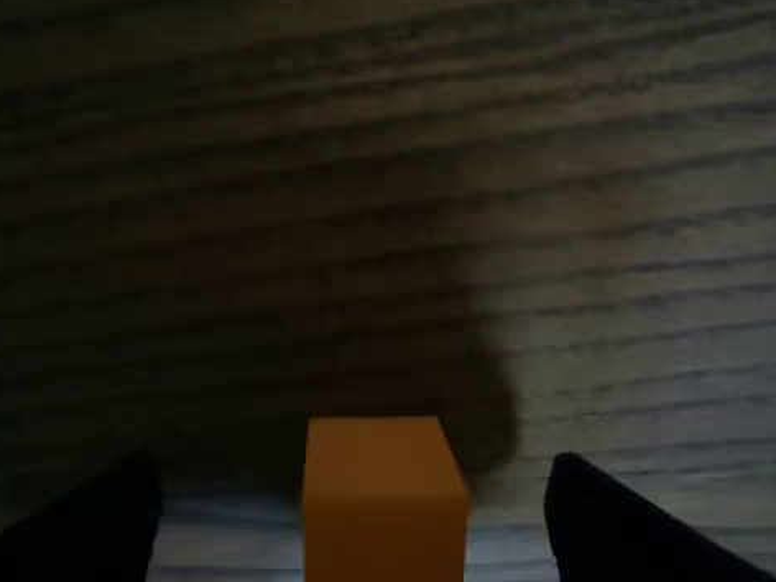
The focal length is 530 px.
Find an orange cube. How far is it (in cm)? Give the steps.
Position in the image: (385, 494)
Endpoints: (303, 499), (467, 499)
Span in pixels = 467 − 303 = 164 px
Actual span ≈ 2.6 cm
Depth = focal length × actual span ÷ span in pixels = 530 × 2.6 ÷ 164 = 8.4 cm
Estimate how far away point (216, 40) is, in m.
0.095
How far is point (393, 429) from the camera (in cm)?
10.3
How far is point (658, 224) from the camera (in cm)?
10.5
